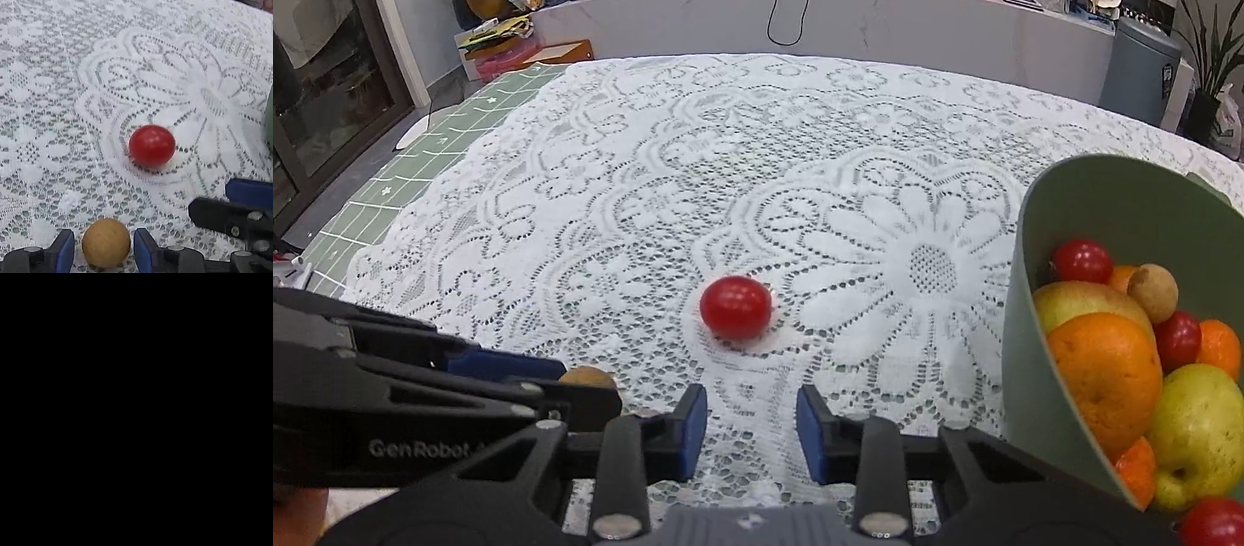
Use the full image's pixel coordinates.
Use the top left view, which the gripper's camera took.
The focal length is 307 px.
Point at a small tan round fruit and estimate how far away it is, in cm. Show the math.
Position in the image: (106, 243)
Endpoints: (98, 219), (114, 267)
Apparent size = sqrt((114 - 98)^2 + (267 - 219)^2) = 51 px
True size ≈ 2.7 cm
Distance = focal length * true size / apparent size = 307 * 2.7 / 51 = 16.3 cm
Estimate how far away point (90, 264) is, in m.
0.166
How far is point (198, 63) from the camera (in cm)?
32.2
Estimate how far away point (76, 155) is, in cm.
20.8
